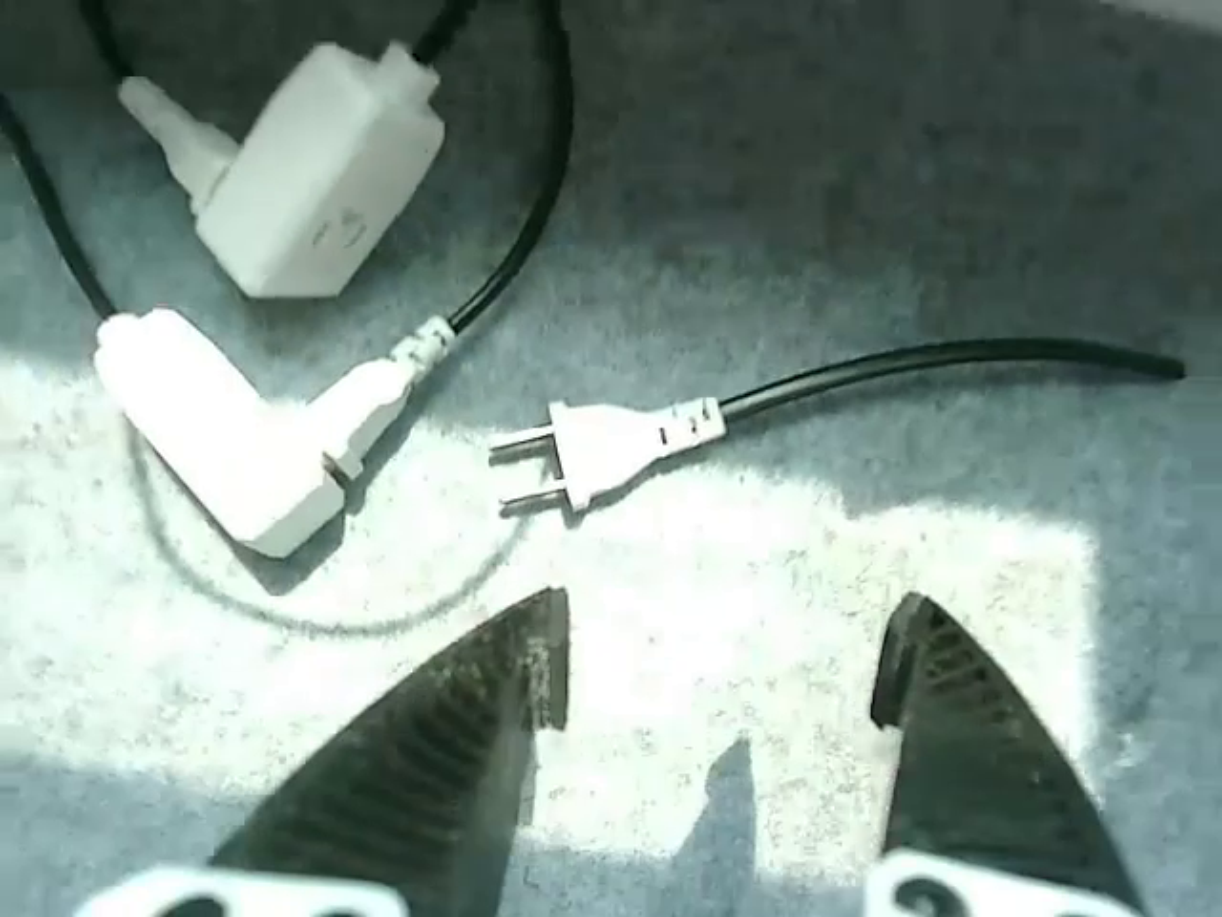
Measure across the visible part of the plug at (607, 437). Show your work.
Physical span: about 2.1 cm
Endpoints: (607, 406), (609, 492)
Apparent span = sqrt((609 - 607)^2 + (492 - 406)^2) = 86 px
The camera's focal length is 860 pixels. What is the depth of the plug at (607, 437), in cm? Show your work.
Depth = focal length * physical span / apparent span = 860 * 2.1 / 86 = 21.0 cm
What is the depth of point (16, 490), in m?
0.189
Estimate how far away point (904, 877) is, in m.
0.073
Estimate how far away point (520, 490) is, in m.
0.203
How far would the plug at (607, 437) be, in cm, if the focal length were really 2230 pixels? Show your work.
Depth = focal length * physical span / apparent span = 2230 * 2.1 / 86 = 54.5 cm
